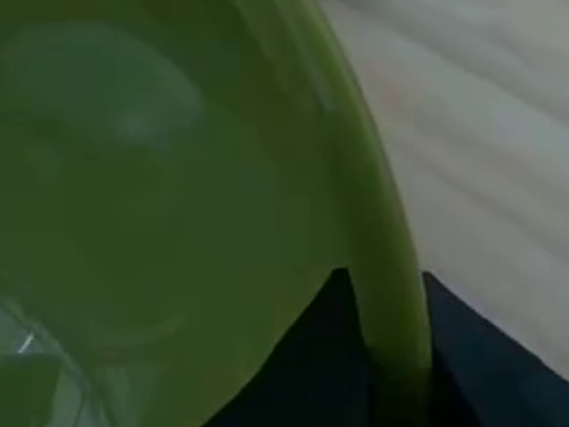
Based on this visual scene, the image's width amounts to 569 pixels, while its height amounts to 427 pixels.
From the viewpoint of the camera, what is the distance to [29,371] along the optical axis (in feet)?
0.50

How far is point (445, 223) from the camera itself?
319 mm

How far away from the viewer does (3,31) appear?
136 mm

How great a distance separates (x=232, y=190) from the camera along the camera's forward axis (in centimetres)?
12.9

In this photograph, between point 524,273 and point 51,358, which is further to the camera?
point 524,273

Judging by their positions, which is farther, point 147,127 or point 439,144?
point 439,144

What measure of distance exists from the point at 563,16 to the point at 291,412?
33.6 cm

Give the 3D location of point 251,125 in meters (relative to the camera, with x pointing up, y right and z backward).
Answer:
(0.015, -0.006, -0.122)

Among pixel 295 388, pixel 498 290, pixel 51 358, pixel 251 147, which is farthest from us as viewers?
pixel 498 290

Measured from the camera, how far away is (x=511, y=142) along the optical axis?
328mm

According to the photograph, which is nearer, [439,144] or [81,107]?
[81,107]

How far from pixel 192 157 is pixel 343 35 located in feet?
0.82

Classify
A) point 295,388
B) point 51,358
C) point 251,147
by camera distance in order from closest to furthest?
point 295,388 → point 251,147 → point 51,358

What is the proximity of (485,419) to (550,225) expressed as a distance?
264 millimetres

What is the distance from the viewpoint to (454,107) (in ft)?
1.11

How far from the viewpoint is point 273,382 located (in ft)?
0.23

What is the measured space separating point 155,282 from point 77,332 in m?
0.02

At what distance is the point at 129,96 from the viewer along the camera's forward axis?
0.13 metres

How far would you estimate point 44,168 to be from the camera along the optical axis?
144mm

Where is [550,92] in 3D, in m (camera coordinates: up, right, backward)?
(0.058, 0.128, -0.333)

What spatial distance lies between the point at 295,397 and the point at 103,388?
0.301 ft

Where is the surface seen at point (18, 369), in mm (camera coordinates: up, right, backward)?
(-32, -55, -152)

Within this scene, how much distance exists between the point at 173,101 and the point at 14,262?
51 millimetres
